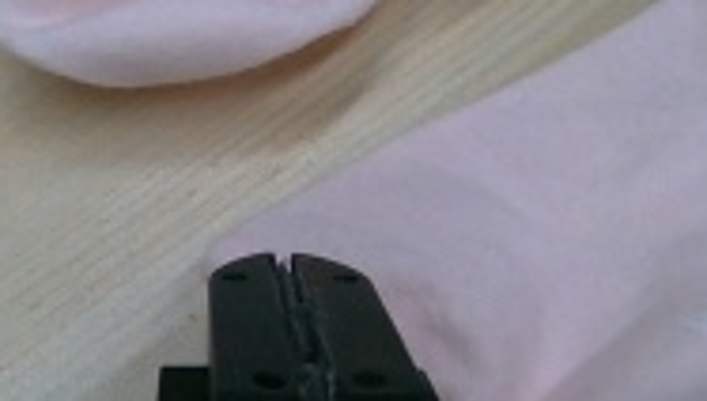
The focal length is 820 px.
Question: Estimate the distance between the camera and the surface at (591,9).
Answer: 165 mm

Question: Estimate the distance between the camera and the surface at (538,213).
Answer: 121 mm

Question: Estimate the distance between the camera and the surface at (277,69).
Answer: 152 mm

